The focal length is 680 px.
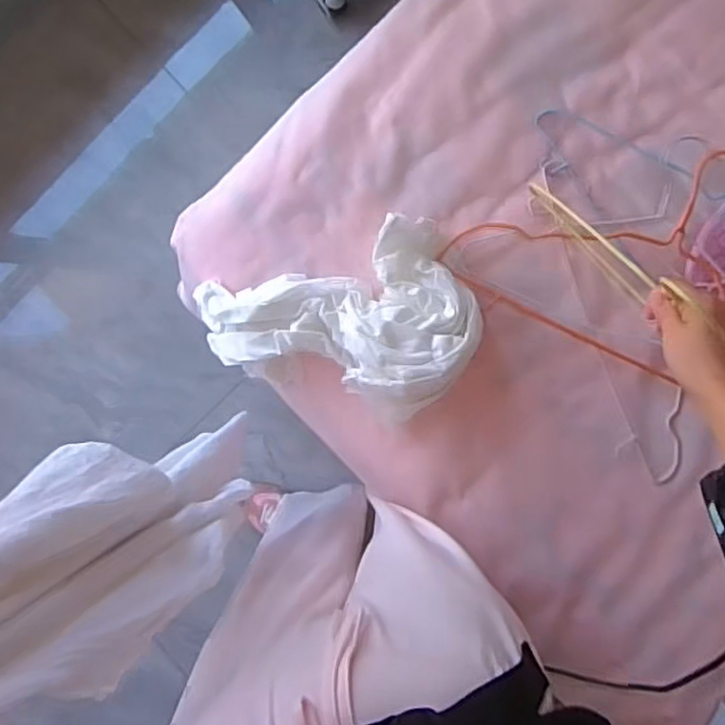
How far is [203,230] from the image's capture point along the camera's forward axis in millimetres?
824

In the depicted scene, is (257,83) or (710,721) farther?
(257,83)

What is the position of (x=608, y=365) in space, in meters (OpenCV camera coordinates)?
(0.273, 0.001, 0.757)

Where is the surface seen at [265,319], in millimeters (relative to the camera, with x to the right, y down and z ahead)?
(-111, -51, 772)

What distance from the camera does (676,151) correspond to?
28.74 inches

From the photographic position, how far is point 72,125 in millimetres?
1394

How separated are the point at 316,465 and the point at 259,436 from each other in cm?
13.3

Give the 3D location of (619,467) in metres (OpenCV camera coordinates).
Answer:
(0.288, 0.114, 0.775)

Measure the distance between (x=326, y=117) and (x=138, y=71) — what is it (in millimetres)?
803

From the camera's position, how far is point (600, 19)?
2.382 feet

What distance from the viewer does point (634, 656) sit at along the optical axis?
0.794m

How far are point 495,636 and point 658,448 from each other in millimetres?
370

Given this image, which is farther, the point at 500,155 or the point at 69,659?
the point at 500,155

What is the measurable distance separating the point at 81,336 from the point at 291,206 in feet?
2.365

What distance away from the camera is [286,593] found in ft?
2.433

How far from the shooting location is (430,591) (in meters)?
0.556

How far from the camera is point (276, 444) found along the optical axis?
4.231 ft

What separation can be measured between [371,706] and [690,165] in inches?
24.50

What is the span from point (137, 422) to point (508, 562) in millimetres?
810

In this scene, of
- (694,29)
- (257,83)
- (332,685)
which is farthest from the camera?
(257,83)

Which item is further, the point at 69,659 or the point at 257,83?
the point at 257,83

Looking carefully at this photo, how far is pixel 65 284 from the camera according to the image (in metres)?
1.347

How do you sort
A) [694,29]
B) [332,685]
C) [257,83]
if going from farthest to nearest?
1. [257,83]
2. [694,29]
3. [332,685]
